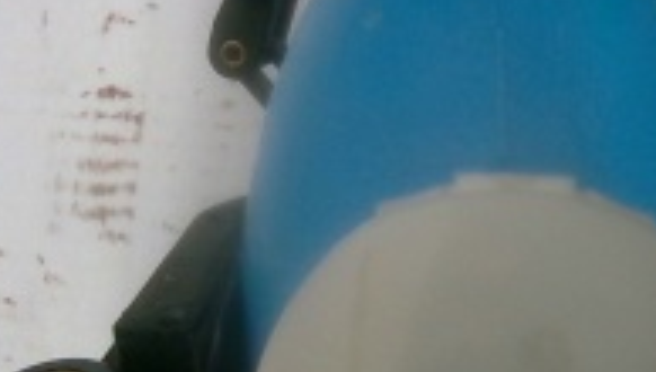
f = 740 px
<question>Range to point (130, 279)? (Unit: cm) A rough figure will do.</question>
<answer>35</answer>
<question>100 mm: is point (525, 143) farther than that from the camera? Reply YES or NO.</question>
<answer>NO</answer>
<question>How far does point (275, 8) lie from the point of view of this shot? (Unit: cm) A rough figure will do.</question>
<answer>14</answer>
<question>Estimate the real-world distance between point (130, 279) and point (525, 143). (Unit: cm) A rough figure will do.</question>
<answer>31</answer>
